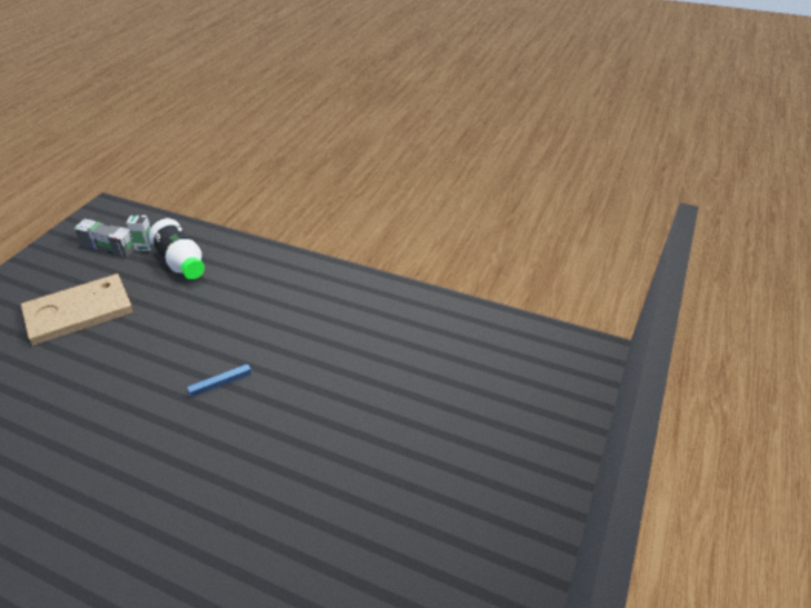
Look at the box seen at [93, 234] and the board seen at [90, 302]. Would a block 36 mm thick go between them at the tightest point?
Yes.
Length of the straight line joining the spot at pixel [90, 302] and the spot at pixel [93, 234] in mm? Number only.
141
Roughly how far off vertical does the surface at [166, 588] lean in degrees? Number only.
90
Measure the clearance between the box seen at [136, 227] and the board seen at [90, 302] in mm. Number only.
73
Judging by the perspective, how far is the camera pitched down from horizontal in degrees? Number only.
42
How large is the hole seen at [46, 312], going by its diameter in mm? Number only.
30
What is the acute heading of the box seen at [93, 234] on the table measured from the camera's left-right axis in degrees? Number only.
18
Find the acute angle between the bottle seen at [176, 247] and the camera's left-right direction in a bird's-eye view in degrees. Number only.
53
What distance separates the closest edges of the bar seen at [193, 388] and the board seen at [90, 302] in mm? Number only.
182
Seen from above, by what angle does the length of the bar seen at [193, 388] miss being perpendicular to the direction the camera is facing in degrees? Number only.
31
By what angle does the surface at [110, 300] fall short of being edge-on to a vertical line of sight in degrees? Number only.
90
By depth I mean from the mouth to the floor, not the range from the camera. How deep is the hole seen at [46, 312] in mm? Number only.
5
